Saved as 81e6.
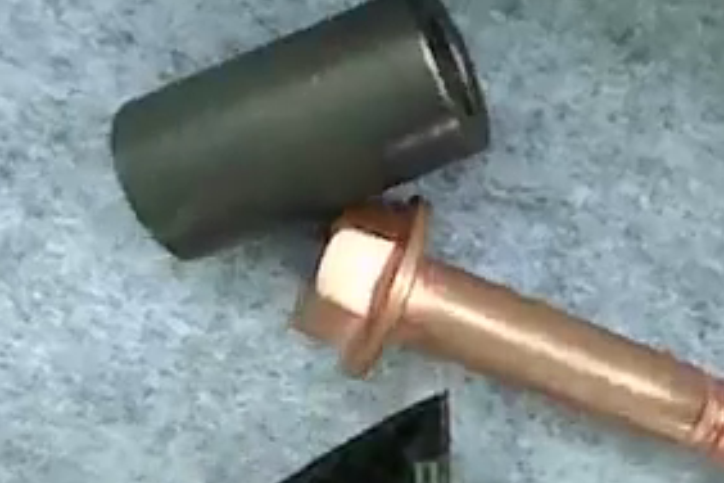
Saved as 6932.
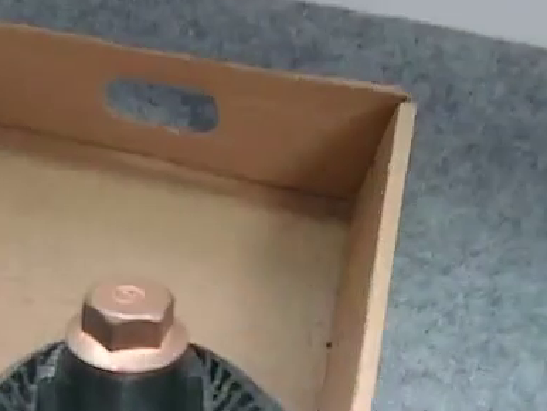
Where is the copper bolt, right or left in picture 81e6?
right
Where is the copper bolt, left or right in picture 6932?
left
